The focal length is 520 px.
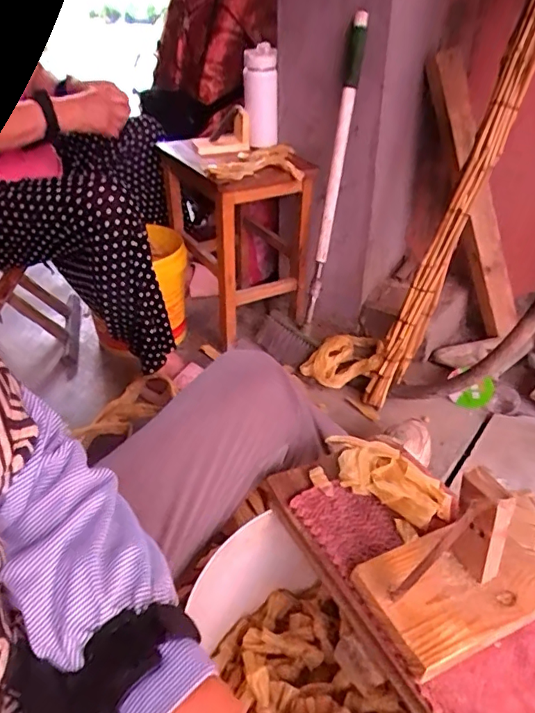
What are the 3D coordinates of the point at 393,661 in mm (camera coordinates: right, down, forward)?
(94, 226, 387)

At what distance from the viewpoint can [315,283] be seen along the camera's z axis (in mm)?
1136

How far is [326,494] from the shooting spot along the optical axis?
0.510m

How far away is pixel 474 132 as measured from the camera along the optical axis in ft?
3.307

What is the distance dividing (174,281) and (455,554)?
952mm

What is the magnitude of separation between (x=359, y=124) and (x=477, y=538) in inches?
33.28

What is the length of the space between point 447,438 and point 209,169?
699 millimetres

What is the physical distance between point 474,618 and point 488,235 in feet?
3.062

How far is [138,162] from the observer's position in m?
1.215

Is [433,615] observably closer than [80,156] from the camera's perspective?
Yes

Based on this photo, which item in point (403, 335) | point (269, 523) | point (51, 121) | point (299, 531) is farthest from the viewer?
point (403, 335)

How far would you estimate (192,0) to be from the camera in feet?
4.444

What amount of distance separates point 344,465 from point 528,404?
738 mm

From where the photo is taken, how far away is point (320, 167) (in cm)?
106.8

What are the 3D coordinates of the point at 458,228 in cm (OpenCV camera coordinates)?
(34.4, -23.0, 93.6)

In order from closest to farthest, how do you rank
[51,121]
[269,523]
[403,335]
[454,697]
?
[454,697]
[269,523]
[51,121]
[403,335]

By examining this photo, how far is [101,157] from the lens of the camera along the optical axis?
115.5cm

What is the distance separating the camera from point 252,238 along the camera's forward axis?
1369mm

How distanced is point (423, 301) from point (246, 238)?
0.560 meters

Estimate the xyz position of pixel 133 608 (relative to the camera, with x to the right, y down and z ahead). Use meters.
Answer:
(-0.072, 0.136, 0.281)

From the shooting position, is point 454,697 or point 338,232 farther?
point 338,232

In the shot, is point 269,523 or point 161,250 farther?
point 161,250

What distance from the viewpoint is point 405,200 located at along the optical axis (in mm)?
1216
